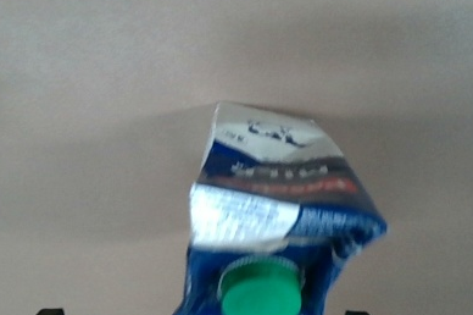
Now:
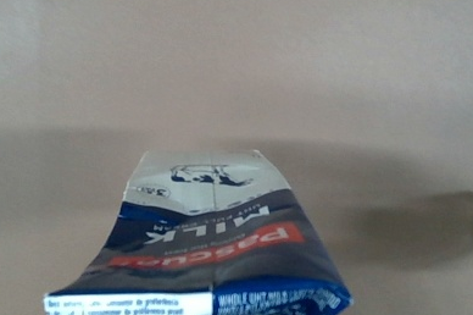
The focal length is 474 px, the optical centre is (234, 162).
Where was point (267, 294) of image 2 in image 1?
moved
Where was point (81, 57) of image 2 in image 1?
[445, 96]
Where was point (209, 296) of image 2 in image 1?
moved
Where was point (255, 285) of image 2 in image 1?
on the gripper
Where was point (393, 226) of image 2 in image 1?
out of view
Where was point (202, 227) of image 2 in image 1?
moved
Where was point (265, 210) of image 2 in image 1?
moved
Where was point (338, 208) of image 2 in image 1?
out of view
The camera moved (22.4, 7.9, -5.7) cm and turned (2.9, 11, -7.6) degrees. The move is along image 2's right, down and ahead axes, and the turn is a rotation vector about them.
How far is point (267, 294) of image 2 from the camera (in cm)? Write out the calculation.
Same point in image 1: it moved, so can't triangulate
Depth ≈ 10.5 cm
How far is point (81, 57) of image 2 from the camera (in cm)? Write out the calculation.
Same point in image 1: (445, 96)
Lens distortion: small
With the camera's turn undone = (445, 96) rotated by (-2.9, -11, 7.6) degrees = (348, 144)
Parallax in x = 348 - 81 = 267 px
Pixels from centre = 348 - 234 = 114 px
Depth = (focal length × move right - pixels from centre × move ahead) / parallax = (474 × 22.4 - 114 × (-5.7)) / 267 = (10617.6 - (-649.8)) / 267 = 11267.4 / 267 = 42.2 cm
